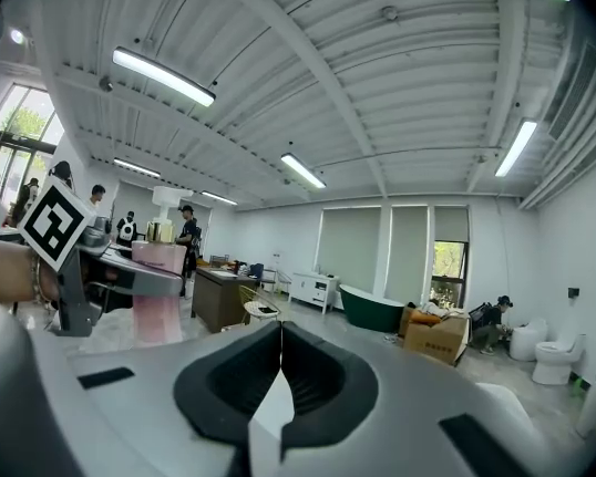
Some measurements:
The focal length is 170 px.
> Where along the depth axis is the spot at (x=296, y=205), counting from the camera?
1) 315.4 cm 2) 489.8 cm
2
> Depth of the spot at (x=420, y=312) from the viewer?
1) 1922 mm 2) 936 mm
1
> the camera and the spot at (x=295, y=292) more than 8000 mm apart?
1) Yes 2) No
2
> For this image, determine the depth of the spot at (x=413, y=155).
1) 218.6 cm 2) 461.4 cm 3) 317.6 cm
1
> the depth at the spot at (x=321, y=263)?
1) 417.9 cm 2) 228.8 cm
1
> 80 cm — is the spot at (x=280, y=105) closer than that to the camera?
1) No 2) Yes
1
